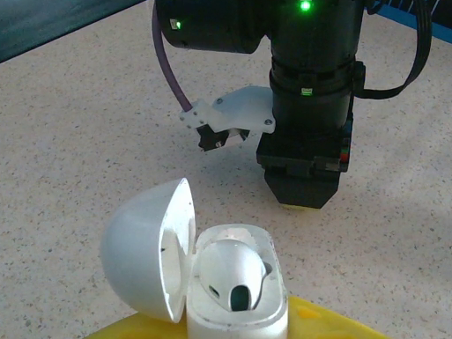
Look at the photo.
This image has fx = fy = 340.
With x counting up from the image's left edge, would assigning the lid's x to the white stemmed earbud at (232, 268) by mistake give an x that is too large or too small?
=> too small
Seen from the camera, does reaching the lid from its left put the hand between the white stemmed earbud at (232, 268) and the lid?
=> no
